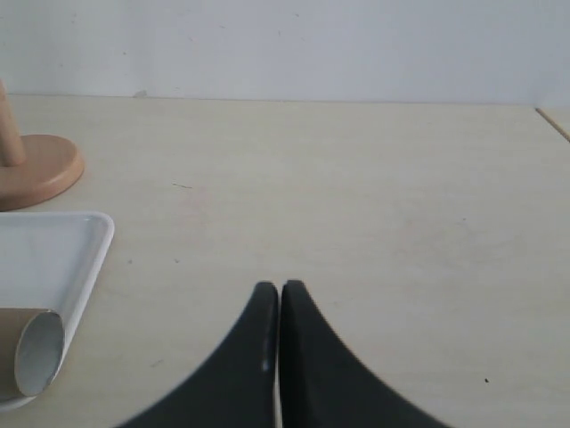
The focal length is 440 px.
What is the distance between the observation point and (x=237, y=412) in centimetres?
6.1

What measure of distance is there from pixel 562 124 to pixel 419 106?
195 mm

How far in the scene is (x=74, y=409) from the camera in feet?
0.892

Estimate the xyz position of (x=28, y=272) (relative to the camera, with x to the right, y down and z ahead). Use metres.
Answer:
(-0.211, 0.063, 0.367)

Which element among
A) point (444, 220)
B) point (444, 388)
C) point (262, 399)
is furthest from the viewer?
point (444, 220)

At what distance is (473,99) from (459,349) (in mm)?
468

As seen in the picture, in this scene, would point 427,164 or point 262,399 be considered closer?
point 262,399

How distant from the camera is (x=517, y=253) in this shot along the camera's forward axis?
395 mm

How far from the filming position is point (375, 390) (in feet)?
0.227

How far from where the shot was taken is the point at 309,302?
101 millimetres

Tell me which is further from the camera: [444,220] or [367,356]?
[444,220]

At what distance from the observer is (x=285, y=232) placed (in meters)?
0.416

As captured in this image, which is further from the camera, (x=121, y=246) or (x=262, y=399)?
(x=121, y=246)

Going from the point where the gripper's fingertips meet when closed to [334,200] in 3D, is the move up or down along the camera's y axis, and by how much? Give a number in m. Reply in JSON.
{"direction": "up", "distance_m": 0.028}

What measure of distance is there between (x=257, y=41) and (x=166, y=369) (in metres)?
0.465

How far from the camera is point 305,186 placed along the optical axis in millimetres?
481

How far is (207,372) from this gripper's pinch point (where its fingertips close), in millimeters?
48

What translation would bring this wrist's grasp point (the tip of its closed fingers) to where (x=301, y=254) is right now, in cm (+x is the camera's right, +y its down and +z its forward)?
(1.6, 2.0, 27.0)

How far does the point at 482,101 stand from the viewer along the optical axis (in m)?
0.670

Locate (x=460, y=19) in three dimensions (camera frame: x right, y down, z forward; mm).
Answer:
(238, -238, 596)

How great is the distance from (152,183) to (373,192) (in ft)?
0.789

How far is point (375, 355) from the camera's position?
306 mm

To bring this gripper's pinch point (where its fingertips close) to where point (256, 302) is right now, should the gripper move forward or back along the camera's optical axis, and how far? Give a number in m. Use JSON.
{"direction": "back", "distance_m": 0.018}

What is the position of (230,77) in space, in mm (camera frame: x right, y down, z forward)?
(-79, -176, 651)

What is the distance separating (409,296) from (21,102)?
61.4 cm

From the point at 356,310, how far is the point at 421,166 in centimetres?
24.4

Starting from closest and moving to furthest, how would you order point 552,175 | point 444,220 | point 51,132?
point 444,220 < point 552,175 < point 51,132
